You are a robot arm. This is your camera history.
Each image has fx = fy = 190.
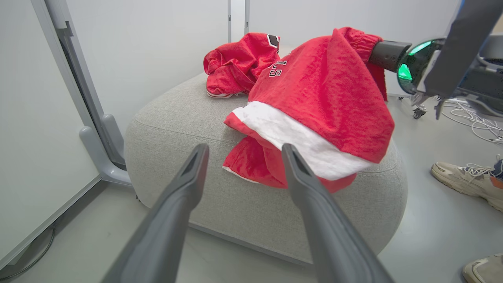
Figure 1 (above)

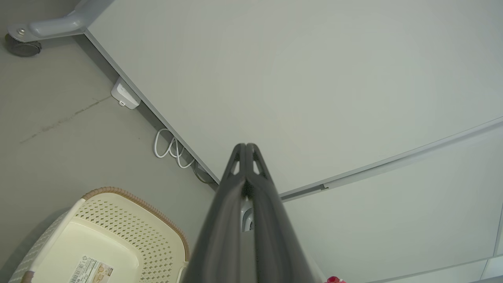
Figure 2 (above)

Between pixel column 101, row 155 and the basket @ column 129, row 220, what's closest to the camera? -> basket @ column 129, row 220
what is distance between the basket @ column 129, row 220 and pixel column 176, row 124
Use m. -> 0.373
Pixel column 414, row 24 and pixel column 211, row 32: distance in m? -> 0.579
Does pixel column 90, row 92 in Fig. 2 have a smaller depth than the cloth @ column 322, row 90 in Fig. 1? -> No.
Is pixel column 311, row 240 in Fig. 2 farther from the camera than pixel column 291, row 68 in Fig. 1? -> Yes.
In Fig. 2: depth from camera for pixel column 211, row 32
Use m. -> 0.556
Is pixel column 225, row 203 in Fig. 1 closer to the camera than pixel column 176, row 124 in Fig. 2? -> Yes.
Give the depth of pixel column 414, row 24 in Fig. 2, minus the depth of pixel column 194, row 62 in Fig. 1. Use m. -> -0.486
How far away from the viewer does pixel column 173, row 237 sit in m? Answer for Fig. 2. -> 0.479
